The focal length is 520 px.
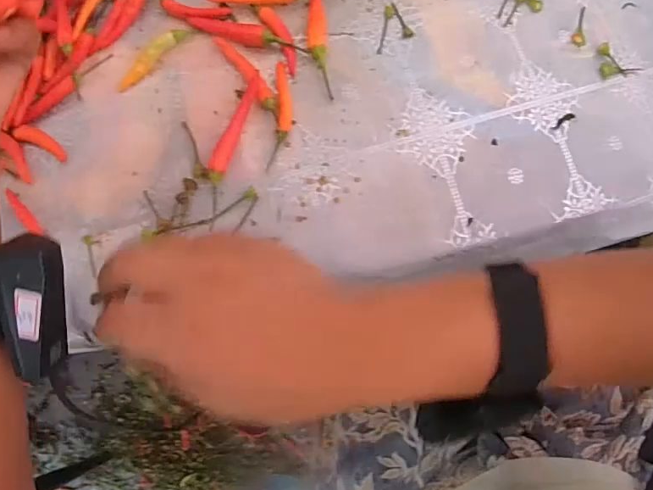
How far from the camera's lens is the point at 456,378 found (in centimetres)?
21.3

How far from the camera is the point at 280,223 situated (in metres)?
0.313

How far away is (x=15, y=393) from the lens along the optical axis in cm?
22.5

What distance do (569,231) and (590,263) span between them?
9.8 cm

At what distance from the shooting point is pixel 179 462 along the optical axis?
0.979m

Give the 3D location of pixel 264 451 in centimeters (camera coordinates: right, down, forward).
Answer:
(-11.4, 41.1, 97.4)

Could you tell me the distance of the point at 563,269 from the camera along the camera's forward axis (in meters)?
0.223

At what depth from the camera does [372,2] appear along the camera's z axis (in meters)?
0.336

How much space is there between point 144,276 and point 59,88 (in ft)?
0.663

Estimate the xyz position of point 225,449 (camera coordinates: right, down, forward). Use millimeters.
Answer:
(-195, 417, 983)

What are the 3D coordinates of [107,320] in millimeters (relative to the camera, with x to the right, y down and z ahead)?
(-100, 36, 223)

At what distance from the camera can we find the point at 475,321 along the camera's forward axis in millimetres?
215

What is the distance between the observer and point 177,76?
0.333 m

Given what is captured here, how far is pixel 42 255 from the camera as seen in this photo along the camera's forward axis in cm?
20.9
